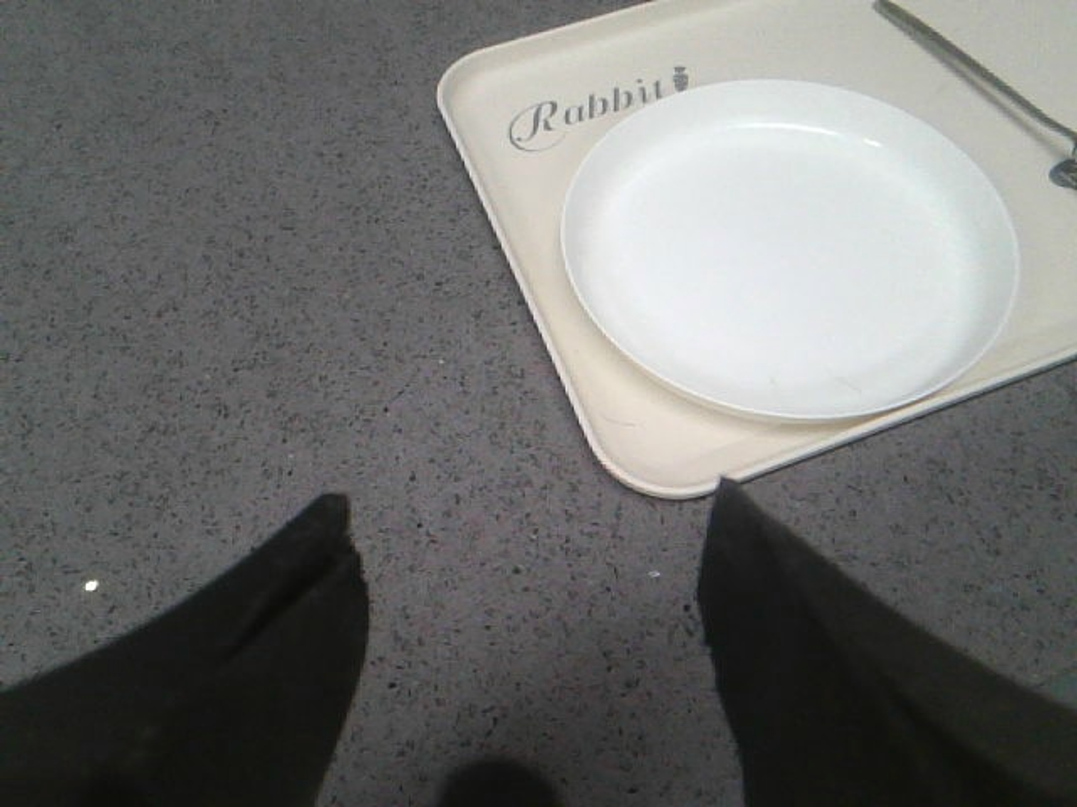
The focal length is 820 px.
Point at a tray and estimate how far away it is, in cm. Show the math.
Location: (529, 101)
Edge pixels: (525, 297), (1016, 116)
Span in the image = sqrt((1016 - 525)^2 + (297 - 116)^2) = 523 px
True span: about 25.3 cm
Distance from the camera = focal length * true span / span in the image = 820 * 25.3 / 523 = 39.7 cm
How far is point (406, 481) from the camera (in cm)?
31.3
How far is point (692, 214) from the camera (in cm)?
37.5
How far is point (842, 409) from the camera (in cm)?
31.2
